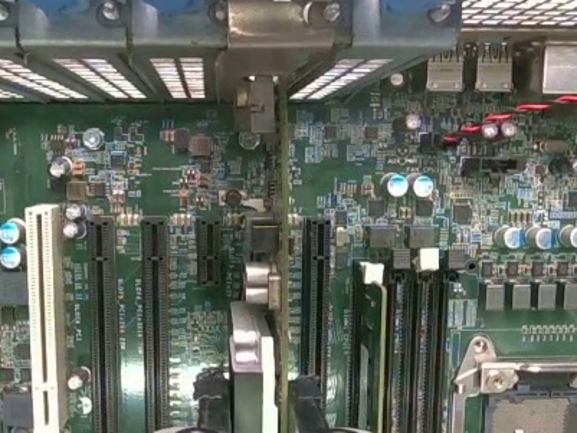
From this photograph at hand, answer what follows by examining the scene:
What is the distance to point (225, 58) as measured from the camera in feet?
0.381

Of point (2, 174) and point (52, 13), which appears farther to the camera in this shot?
point (2, 174)

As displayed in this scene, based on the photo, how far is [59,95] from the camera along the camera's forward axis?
0.181m

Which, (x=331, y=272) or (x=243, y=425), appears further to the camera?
(x=331, y=272)

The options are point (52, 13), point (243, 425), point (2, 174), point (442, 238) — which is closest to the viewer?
point (52, 13)

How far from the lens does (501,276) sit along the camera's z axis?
233 mm

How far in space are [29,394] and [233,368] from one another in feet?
0.372

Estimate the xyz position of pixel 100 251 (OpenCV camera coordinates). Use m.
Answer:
(-0.071, 0.013, 0.208)

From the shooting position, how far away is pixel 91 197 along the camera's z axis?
0.682ft

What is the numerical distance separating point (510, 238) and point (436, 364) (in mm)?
57

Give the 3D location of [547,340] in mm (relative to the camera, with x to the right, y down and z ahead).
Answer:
(103, 50, 238)

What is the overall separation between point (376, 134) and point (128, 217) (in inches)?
3.91

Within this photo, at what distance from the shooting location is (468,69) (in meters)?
0.210

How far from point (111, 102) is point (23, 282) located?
75 millimetres

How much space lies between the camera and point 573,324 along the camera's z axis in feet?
0.783

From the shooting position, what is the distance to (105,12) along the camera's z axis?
0.099m

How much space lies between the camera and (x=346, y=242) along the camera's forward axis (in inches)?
8.74

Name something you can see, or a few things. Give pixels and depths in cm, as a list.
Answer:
- gpu (262, 295): 16.3 cm
- motherboard (518, 193): 23.0 cm
